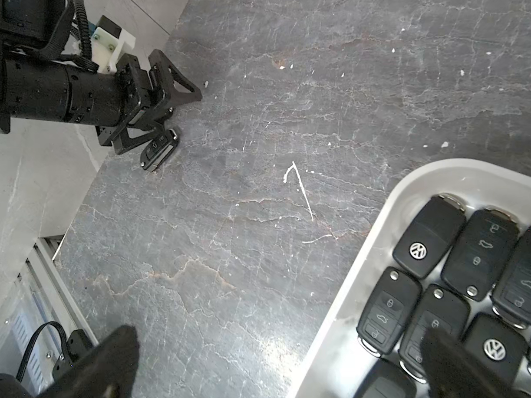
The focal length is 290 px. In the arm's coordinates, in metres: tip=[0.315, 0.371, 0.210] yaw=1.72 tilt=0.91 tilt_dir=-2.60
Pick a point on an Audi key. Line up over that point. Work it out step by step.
Audi key: at (529, 288)
Going straight down, the gripper lands at: (377, 308)
Offset right in the image: about 0.105 m
Offset up in the image: about 0.015 m
Image right, in the arm's axes = (cos(yaw), sin(yaw)) = (cos(1.72), sin(1.72)) = (-0.149, 0.989)
Image up, in the arm's axes = (-sin(yaw), cos(yaw)) = (-0.989, -0.149)
Move = offset right * image right + offset up * image up = 0.105 * (-0.149, 0.989) + 0.015 * (-0.989, -0.149) = (-0.030, 0.102) m
New position = tip + move = (0.315, 0.371) + (-0.030, 0.102) = (0.285, 0.473) m
Length of the move = sqrt((-0.030)^2 + 0.102^2) = 0.106 m
Lined up before moving (within 0.02 m)? 0.106 >= 0.02, so no
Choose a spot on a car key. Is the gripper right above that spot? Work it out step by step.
Car key: at (427, 238)
Going straight down, the gripper lands at: (377, 308)
Offset right in the image: about 0.045 m
Offset up in the image: about 0.051 m
Image right, in the arm's axes = (cos(yaw), sin(yaw)) = (cos(1.72), sin(1.72)) = (-0.149, 0.989)
Image up, in the arm's axes = (-sin(yaw), cos(yaw)) = (-0.989, -0.149)
Move = offset right * image right + offset up * image up = 0.045 * (-0.149, 0.989) + 0.051 * (-0.989, -0.149) = (-0.057, 0.037) m
New position = tip + move = (0.315, 0.371) + (-0.057, 0.037) = (0.258, 0.408) m
Length of the move = sqrt((-0.057)^2 + 0.037^2) = 0.068 m
Lined up (within 0.02 m)? 0.068 >= 0.02, so no
